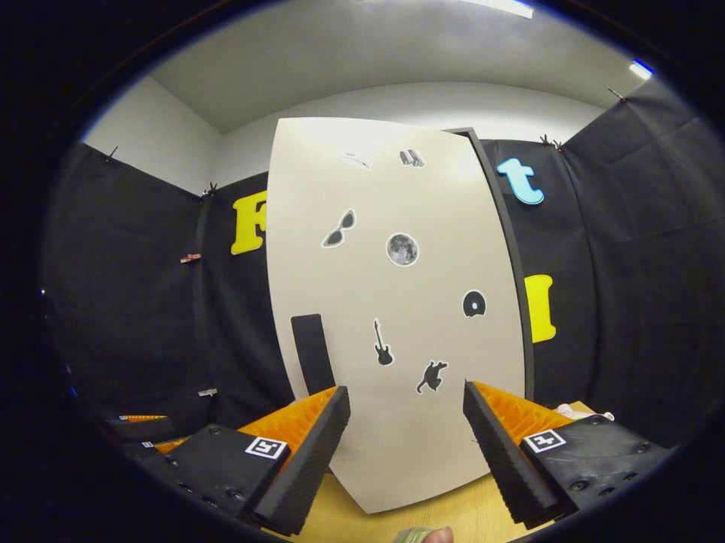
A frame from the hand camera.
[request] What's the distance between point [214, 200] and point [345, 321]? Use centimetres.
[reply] Roughly 88.7 cm.
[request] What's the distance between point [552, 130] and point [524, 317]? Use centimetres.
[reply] Roughly 157.1 cm.
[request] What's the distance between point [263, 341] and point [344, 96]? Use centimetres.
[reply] Roughly 140.4 cm.
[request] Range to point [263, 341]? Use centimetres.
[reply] It's about 71.2 cm away.
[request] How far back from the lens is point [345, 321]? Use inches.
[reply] About 11.3 in from the camera.
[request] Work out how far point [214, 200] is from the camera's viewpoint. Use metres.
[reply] It's roughly 0.820 m from the lens.
